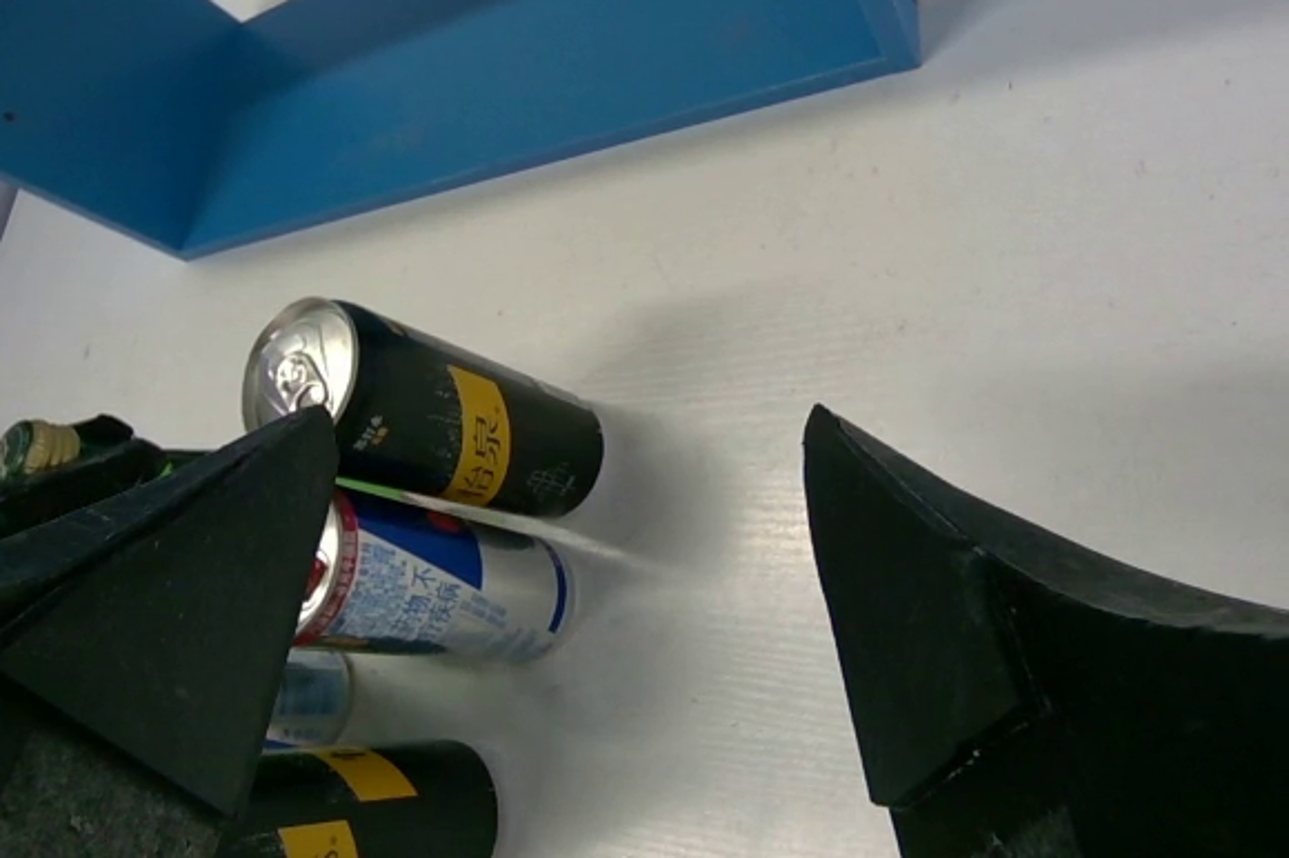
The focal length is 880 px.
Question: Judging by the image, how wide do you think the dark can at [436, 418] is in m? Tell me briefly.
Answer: Something like 0.052 m.

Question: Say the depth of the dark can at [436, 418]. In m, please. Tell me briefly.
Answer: Around 0.291 m.

